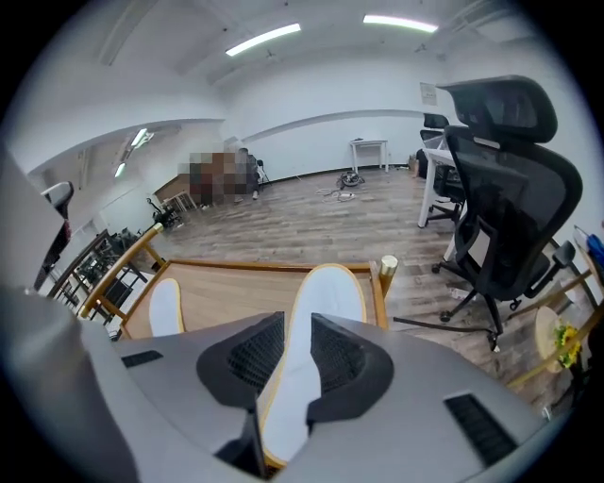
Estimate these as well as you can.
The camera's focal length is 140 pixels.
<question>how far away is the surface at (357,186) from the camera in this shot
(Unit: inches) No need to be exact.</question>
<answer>96 inches</answer>
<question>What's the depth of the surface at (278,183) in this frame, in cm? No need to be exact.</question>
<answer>390 centimetres</answer>
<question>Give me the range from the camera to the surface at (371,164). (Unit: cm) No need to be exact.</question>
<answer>326 centimetres</answer>
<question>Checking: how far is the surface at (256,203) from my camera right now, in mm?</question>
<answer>2925 millimetres</answer>
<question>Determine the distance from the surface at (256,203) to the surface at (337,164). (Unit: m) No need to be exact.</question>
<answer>2.38 metres</answer>
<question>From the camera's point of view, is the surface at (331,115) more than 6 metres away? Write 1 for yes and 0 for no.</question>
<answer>0</answer>
